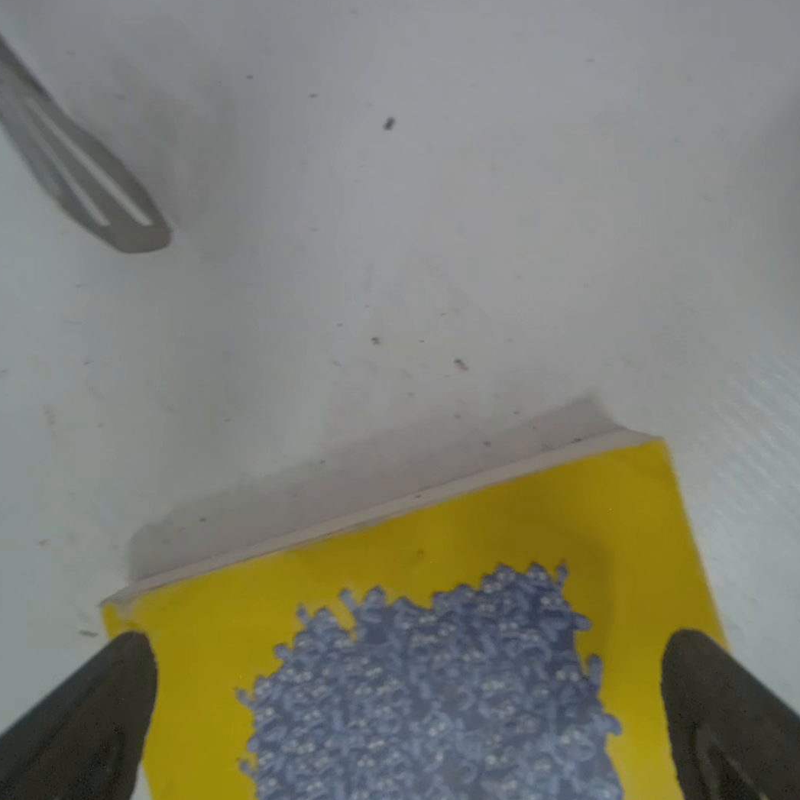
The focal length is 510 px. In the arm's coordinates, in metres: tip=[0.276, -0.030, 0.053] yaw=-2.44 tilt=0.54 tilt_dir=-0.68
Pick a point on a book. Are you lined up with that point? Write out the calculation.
Book: at (413, 656)
Spot straight below the gripper: (384, 610)
Error right in the picture ~ 0.007 m
Error up in the picture ~ -0.009 m
Picture right, in the arm's axes = (cos(yaw), sin(yaw)) = (cos(-2.44), sin(-2.44)) = (-0.764, -0.645)
Picture up, in the arm's axes = (-sin(yaw), cos(yaw)) = (0.645, -0.764)
Move = error right * picture right + error up * picture up = 0.007 * (-0.764, -0.645) + (-0.009) * (0.645, -0.764) = (-0.011, 0.002) m
Target = tip + move = (0.276, -0.030) + (-0.011, 0.002) = (0.265, -0.028) m
Length of the move = sqrt((-0.011)**2 + 0.002**2) = 0.011 m
Lined up (within 0.02 m)? 0.011 < 0.02, so yes
